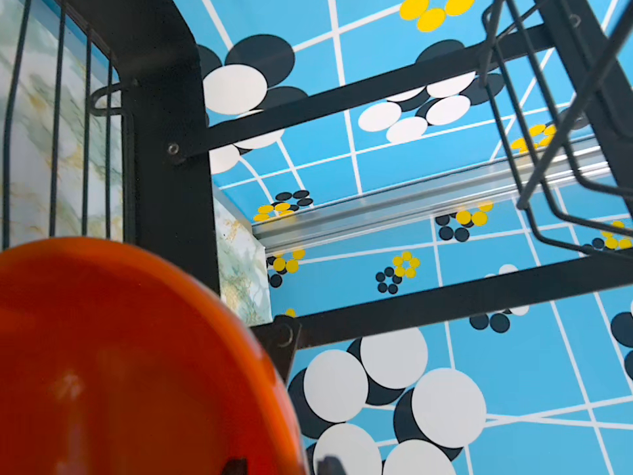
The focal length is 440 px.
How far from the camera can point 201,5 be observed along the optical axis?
282 millimetres

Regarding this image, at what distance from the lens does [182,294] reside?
90 mm

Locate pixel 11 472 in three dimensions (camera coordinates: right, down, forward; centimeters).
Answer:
(-8.5, 6.1, 11.4)

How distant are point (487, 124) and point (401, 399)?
28.6cm

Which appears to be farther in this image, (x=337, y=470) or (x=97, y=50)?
(x=97, y=50)

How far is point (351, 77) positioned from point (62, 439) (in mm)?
325

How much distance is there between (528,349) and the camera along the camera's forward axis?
49.4cm

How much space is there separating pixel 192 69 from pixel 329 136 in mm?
223

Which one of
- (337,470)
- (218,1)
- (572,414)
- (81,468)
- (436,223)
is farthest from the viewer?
(436,223)

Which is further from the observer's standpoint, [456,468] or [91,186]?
[456,468]

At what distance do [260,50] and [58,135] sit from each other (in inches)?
6.89

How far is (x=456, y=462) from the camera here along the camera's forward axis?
18.62 inches

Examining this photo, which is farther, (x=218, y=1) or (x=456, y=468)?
(x=456, y=468)

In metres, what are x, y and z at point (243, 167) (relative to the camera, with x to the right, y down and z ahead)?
(-0.078, -0.070, 0.456)

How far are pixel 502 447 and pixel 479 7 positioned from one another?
15.11 inches

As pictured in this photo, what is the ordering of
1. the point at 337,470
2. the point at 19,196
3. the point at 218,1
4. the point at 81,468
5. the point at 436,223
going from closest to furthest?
1. the point at 337,470
2. the point at 81,468
3. the point at 19,196
4. the point at 218,1
5. the point at 436,223

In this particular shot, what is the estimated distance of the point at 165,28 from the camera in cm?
22.3

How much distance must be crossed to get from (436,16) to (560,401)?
369 millimetres

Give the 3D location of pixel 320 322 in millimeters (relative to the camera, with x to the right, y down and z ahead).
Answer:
(1, 32, 179)

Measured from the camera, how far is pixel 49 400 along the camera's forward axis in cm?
12.0

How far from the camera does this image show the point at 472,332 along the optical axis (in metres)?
0.51

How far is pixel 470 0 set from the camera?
12.87 inches

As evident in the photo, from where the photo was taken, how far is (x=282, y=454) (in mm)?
80
